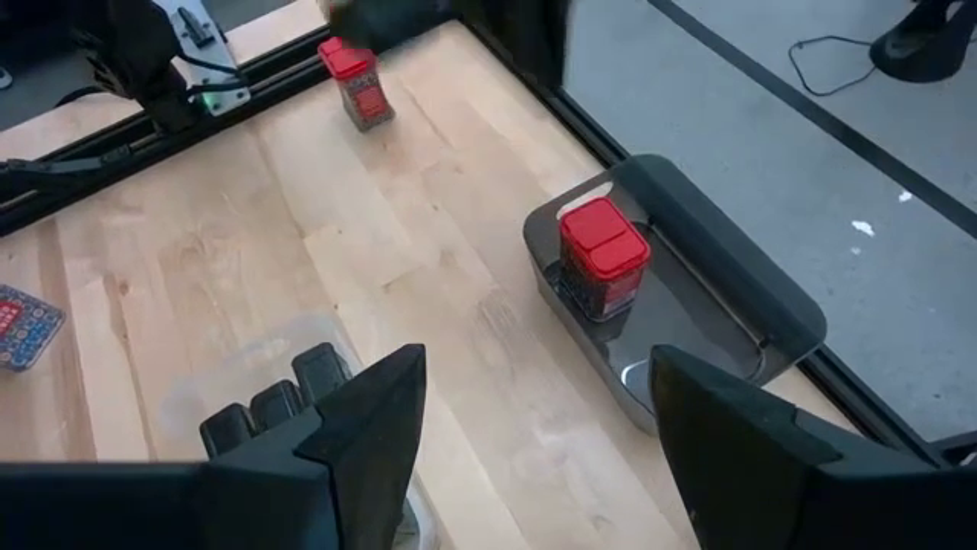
To grasp the red-topped box at (x=605, y=251), the gripper must open about 2.7 in.
